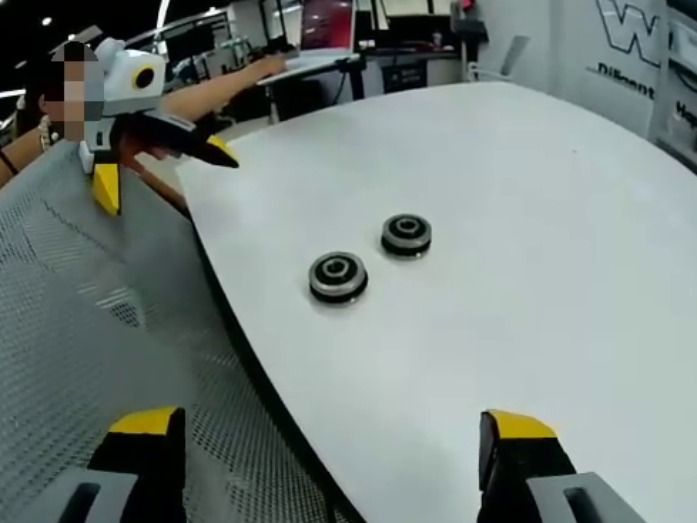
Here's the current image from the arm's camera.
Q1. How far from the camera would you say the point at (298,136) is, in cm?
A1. Estimated at 49.3 centimetres.

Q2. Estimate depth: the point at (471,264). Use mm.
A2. Estimated at 234 millimetres.

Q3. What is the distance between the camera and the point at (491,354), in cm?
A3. About 17.6 centimetres.

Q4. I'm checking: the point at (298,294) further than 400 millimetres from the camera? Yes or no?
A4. no

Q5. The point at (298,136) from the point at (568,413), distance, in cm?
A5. About 52.8 centimetres.

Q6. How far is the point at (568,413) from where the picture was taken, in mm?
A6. Looks like 134 millimetres.

